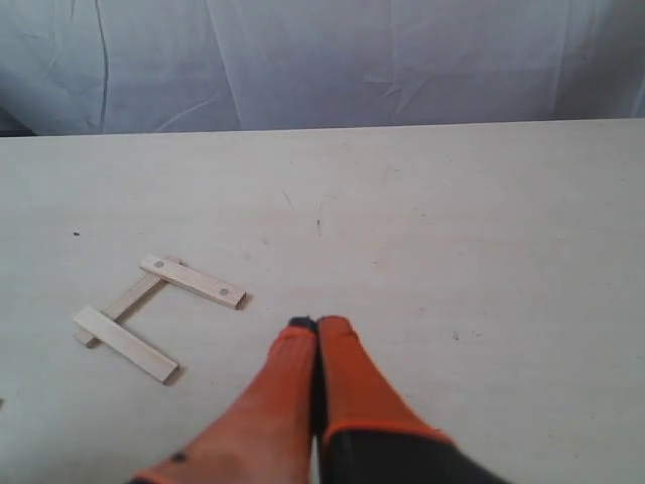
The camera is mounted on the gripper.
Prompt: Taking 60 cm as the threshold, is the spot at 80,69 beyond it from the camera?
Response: yep

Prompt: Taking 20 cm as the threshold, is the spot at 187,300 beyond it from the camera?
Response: yep

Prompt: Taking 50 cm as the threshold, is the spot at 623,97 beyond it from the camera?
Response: yep

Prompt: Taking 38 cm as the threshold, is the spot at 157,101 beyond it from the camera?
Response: yep

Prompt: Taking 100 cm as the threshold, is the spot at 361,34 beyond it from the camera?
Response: nope

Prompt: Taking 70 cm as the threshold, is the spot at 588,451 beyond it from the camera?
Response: nope

